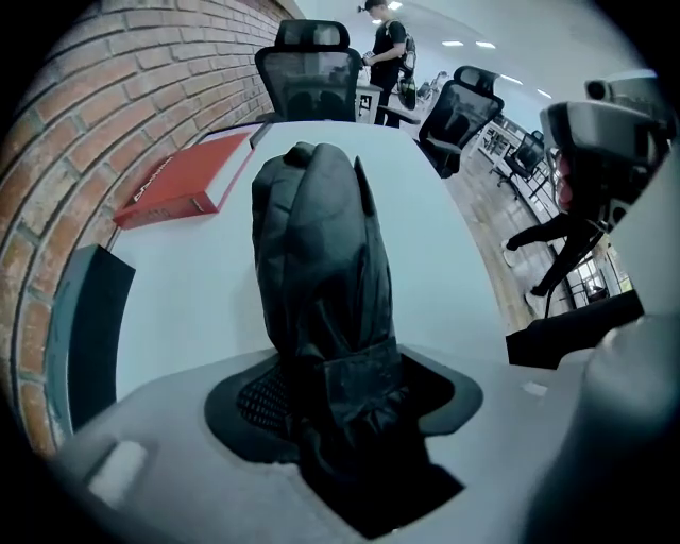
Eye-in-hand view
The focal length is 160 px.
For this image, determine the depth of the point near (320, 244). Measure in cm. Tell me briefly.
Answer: The depth at the point near (320, 244) is 7.6 centimeters.
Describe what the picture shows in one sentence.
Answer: A fisheye view of an office shows a black fabric-like object over a white table, with a red book-like item beside a brick wall, office chairs, and a person standing in the background.
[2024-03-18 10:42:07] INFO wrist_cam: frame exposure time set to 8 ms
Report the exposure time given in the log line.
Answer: The exposure time is 8 ms.
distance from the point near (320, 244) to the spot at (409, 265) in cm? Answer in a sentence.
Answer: As the crow flies, the point near (320, 244) to the spot at (409, 265) is 11.1 centimeters.
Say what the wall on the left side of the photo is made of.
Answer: The wall is made of brick.
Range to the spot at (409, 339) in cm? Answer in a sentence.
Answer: In this image, the depth of the spot at (409, 339) is roughly 12.3 centimeters.
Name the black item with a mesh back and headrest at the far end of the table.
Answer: It is an office chair.
